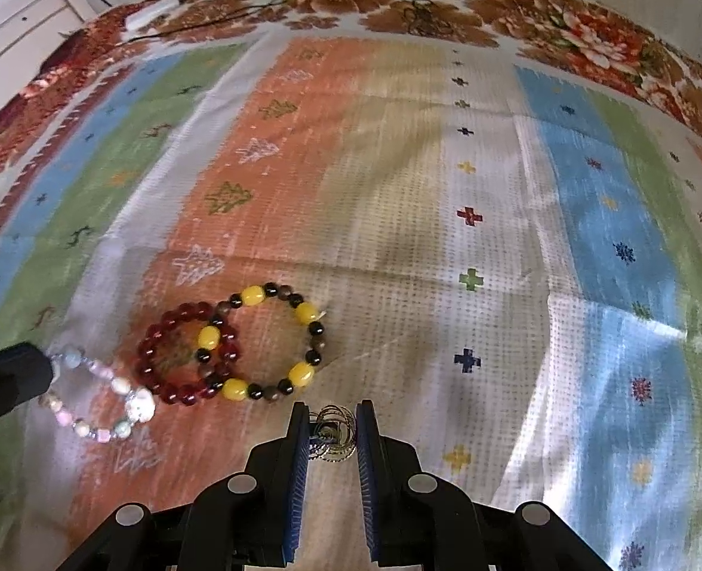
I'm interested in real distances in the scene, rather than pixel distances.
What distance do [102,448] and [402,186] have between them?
289mm

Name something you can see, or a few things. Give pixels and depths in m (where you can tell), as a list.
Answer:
- pastel bracelet [100, 396]
- cloth [519, 235]: 0.254 m
- red bracelet [187, 355]

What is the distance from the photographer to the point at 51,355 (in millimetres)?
211

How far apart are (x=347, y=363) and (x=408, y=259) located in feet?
0.27

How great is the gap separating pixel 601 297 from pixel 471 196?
0.417ft

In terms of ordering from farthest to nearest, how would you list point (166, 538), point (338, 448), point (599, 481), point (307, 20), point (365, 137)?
point (307, 20), point (365, 137), point (599, 481), point (338, 448), point (166, 538)

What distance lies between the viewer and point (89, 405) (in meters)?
0.19

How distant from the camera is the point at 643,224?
10.47 inches

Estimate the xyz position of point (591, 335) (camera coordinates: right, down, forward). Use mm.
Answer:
(164, 29, 209)

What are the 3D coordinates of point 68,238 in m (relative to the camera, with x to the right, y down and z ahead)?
(-0.268, -0.054, 0.275)

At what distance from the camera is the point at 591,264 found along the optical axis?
238 millimetres

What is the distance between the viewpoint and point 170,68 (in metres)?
0.45

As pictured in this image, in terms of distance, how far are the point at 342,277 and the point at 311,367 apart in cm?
6.3

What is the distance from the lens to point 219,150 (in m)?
0.32

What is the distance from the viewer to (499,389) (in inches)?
7.72

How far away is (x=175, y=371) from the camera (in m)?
0.21

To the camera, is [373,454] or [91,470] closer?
[373,454]

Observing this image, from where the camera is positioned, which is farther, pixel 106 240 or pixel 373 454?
pixel 106 240
